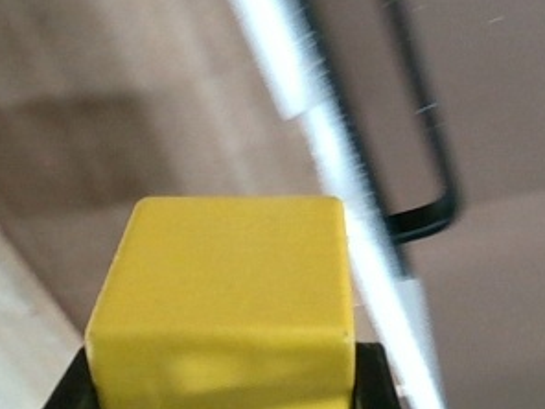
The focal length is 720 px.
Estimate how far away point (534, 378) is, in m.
0.611
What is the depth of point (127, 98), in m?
0.244
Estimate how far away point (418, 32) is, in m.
0.430
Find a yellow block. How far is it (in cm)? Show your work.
Pixel: (221, 327)
Opposite edges: (89, 356), (352, 356)
Apparent size = 352 - 89 = 263 px
Physical size ≈ 5.2 cm
Depth = focal length * physical size / apparent size = 720 * 5.2 / 263 = 14.2 cm
